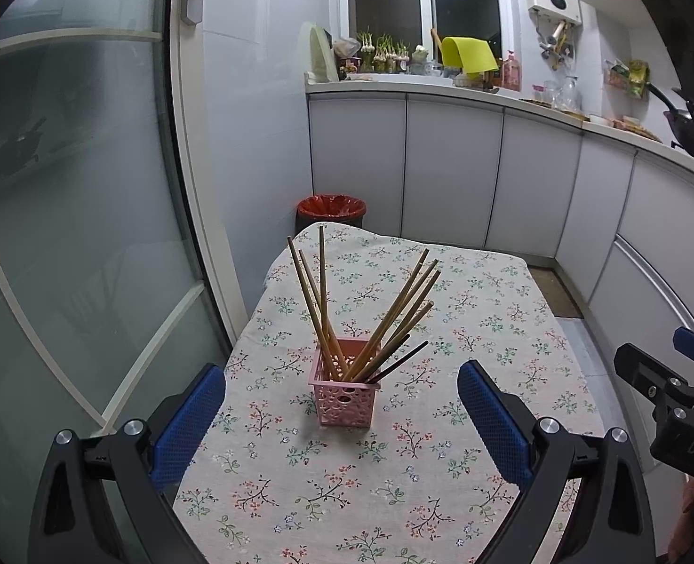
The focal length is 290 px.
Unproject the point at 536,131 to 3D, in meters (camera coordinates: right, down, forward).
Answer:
(0.773, -0.616, 0.879)

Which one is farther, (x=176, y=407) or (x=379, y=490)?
(x=379, y=490)

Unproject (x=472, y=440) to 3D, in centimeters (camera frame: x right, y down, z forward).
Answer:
(16.5, 20.6, 31.3)

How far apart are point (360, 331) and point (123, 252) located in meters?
0.38

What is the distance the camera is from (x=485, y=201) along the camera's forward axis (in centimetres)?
110.4

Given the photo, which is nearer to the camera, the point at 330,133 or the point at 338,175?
the point at 330,133

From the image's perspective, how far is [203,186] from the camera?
35.2 cm

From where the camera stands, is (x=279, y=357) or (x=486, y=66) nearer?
(x=279, y=357)

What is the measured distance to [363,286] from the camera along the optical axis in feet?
1.96

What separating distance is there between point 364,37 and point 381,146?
2.851 ft

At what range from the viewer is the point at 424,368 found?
425 millimetres

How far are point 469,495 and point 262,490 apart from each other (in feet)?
0.80

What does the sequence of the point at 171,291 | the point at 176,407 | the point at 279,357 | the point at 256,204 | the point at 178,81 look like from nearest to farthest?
the point at 176,407 → the point at 178,81 → the point at 171,291 → the point at 279,357 → the point at 256,204

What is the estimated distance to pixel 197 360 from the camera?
0.40 meters

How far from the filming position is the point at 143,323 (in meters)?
0.28

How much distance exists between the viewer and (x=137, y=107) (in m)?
0.22

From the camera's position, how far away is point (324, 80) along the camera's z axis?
104.2 cm

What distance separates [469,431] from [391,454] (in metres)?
0.11

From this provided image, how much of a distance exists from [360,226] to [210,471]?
939 mm

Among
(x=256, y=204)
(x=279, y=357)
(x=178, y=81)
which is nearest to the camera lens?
(x=178, y=81)

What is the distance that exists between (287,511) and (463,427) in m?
0.25

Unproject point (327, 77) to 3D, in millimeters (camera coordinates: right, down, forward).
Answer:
(-82, -893, 1035)

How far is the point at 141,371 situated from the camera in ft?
0.85
